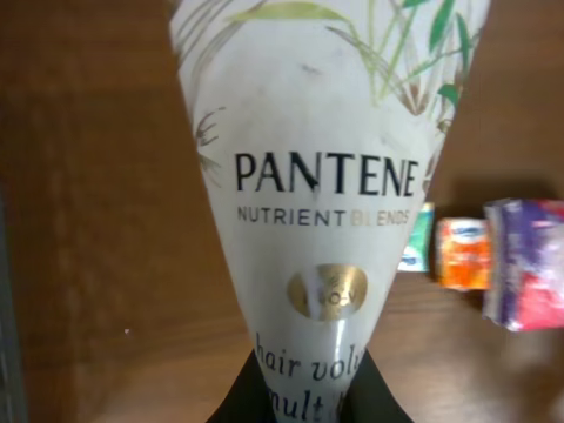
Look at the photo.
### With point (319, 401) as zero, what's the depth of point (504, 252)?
30.5cm

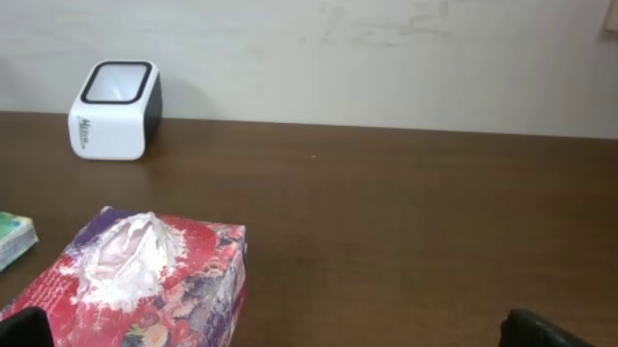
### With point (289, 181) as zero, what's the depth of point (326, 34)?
8.9cm

